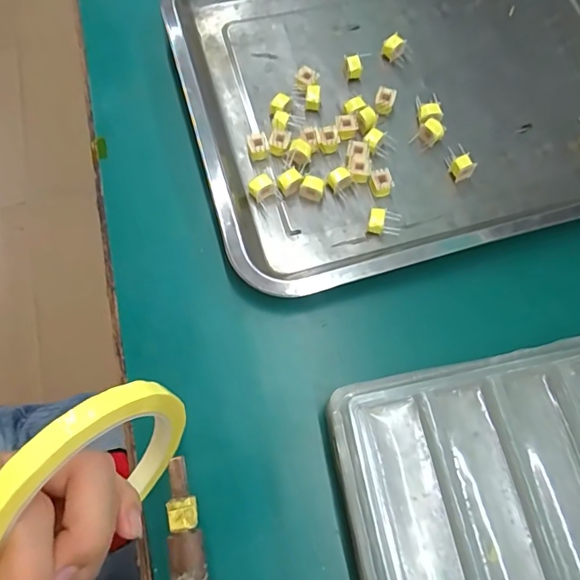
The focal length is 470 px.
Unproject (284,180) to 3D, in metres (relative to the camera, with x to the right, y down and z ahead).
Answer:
(-0.004, -0.076, 0.327)

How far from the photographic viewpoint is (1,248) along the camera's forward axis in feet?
3.674

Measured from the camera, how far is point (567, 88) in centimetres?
37.4

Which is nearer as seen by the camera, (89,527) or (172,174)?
(89,527)

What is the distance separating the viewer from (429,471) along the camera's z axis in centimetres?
24.2

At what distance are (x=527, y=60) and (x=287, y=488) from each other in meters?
0.382

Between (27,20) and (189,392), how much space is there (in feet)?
5.232

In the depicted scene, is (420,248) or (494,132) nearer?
(420,248)

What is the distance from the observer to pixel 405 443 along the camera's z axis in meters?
0.247

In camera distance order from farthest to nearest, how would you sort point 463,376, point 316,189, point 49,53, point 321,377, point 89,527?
point 49,53 → point 316,189 → point 321,377 → point 463,376 → point 89,527

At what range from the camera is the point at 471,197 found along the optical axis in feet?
1.105

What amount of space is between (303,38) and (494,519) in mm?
366

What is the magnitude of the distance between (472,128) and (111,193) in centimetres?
27.5

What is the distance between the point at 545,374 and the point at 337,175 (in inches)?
7.24

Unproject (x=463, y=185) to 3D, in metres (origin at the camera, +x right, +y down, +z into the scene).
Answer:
(0.127, -0.077, 0.340)

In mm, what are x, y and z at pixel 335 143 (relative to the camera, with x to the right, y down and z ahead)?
(34, -107, 344)

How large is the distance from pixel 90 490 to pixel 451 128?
0.335 meters

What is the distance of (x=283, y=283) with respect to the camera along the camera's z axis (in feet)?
0.957

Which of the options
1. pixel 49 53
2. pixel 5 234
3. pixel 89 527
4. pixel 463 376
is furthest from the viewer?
pixel 49 53

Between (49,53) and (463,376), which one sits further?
(49,53)

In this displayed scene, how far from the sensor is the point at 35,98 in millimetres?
1482

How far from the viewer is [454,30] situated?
392mm

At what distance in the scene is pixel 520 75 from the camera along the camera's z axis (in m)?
0.380
